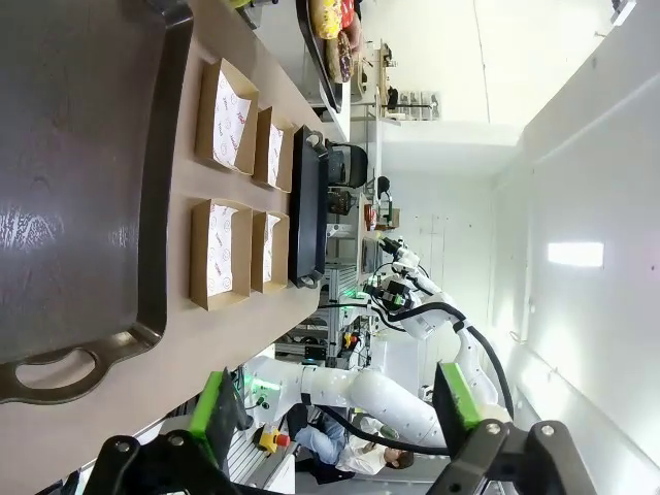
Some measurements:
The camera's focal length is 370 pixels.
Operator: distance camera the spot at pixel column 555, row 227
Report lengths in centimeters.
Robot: 307.4 centimeters
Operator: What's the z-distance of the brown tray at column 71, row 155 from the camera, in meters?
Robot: 0.252 meters
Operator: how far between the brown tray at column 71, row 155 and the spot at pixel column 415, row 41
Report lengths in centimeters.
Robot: 496.7 centimeters
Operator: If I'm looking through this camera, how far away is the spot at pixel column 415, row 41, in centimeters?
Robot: 423.4 centimeters
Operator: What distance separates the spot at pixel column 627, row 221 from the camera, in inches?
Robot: 77.0 inches
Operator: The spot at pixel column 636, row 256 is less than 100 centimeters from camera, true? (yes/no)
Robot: No
